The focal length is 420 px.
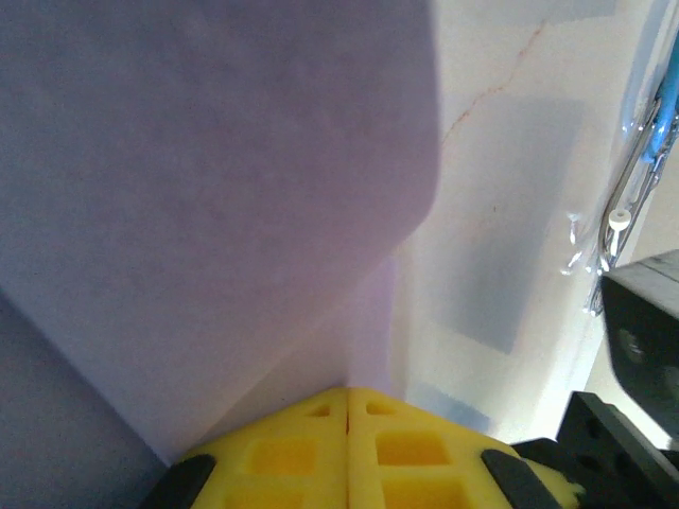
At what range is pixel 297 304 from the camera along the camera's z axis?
0.076m

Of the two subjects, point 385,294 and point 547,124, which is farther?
point 547,124

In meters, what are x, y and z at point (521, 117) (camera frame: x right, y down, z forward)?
(0.056, -0.042, 0.128)

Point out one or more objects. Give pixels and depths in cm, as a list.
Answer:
- lilac paper (213, 191): 5.7 cm

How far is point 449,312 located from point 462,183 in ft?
0.138

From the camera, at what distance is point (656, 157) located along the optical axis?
0.336 metres

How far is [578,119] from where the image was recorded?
0.578ft

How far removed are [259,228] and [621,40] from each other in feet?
0.694

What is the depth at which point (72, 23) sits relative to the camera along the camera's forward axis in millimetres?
40

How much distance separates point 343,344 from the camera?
0.091 metres

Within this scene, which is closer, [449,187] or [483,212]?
[449,187]

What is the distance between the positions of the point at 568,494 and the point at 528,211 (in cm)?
9.6

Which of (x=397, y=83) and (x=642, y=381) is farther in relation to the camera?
(x=642, y=381)

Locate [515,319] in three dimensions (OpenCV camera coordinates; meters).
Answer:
(0.081, 0.031, 0.193)

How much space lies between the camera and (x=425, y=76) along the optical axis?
85 millimetres

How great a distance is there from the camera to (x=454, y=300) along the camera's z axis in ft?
0.431

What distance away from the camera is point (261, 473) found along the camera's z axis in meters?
0.062
